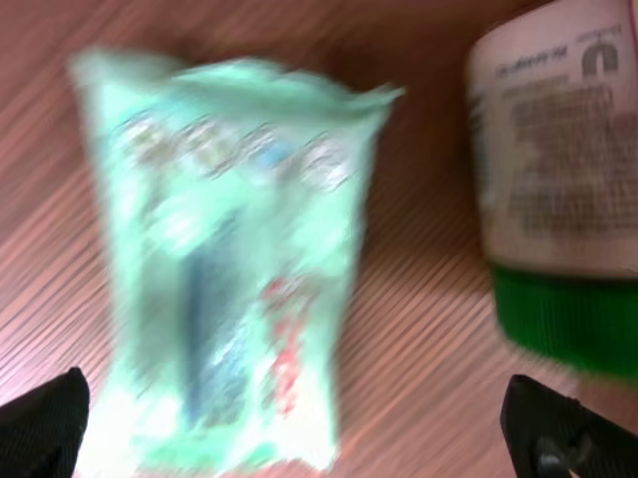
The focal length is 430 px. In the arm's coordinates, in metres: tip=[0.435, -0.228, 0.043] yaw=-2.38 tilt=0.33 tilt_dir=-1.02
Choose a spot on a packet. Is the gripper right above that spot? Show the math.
Packet: pixel (229, 141)
Going straight down, the gripper lands at: (285, 333)
Gap right in the picture ≈ -0.016 m
Gap up in the picture ≈ 0.058 m
Picture right, in the arm's axes = (cos(yaw), sin(yaw)) = (cos(-2.38), sin(-2.38)) = (-0.724, -0.690)
Picture up, in the arm's axes = (-sin(yaw), cos(yaw)) = (0.690, -0.724)
Move = gap right × picture right + gap up × picture up = -0.016 × (-0.724, -0.690) + 0.058 × (0.690, -0.724) = (0.052, -0.031) m
Goal = tip + move = (0.435, -0.228) + (0.052, -0.031) = (0.487, -0.259) m
Distance to move = √(0.052² + (-0.031)²) = 0.061 m
Lined up (within 0.02 m)? 0.061 ≥ 0.02, so no
